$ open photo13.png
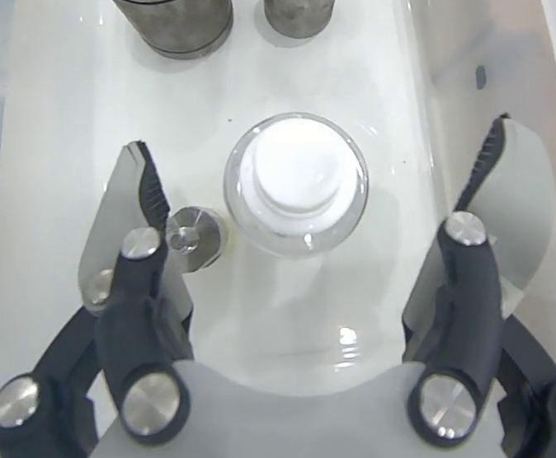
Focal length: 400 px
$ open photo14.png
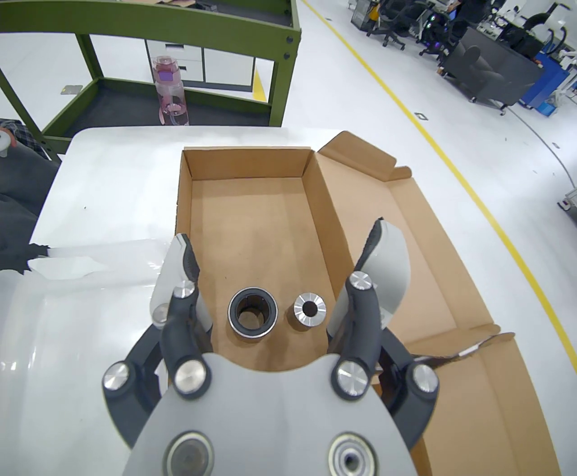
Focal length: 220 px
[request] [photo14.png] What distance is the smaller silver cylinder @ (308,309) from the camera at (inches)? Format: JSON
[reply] {"result_in": 10.2}
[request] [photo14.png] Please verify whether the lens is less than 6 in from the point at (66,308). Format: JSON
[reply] {"result": false}
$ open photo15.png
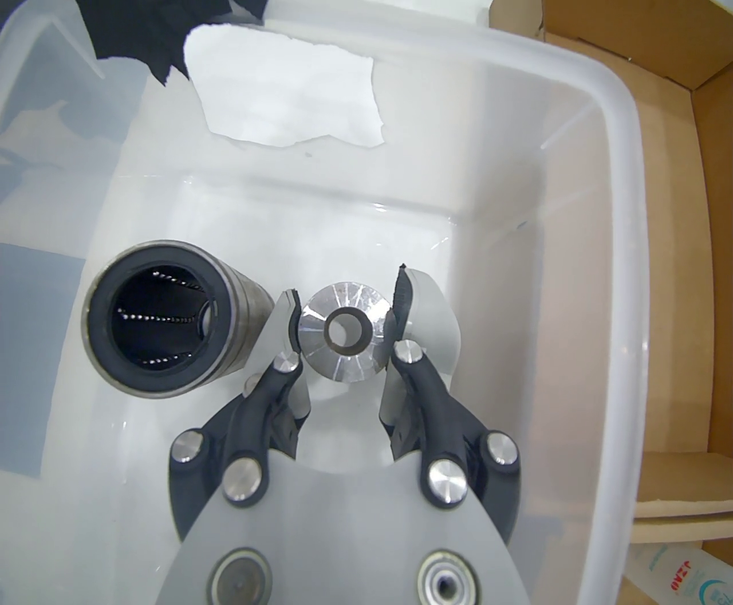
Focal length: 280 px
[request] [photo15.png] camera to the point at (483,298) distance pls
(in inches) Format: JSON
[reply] {"result_in": 5.5}
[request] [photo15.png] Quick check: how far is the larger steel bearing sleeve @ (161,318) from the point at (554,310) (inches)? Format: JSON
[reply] {"result_in": 6.0}
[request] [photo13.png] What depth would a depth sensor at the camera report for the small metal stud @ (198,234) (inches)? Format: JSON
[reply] {"result_in": 6.2}
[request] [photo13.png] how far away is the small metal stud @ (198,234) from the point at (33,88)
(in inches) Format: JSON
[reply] {"result_in": 3.8}
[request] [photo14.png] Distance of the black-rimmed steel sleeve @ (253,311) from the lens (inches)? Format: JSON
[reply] {"result_in": 10.8}
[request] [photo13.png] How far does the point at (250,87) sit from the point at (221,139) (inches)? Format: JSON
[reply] {"result_in": 1.2}
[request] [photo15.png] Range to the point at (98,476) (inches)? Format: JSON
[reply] {"result_in": 5.5}
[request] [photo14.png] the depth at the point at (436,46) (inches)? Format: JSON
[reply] {"result_in": 122.1}
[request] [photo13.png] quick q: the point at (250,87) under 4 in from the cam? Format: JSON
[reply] {"result": false}
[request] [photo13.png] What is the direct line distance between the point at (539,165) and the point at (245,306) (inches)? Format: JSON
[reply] {"result_in": 6.0}
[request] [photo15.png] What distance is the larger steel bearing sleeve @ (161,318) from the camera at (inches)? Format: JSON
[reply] {"result_in": 4.5}
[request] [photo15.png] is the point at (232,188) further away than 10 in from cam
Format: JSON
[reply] {"result": false}
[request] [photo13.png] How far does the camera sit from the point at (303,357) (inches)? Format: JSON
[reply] {"result_in": 8.3}
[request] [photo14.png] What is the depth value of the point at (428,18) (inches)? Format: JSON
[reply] {"result_in": 118.9}
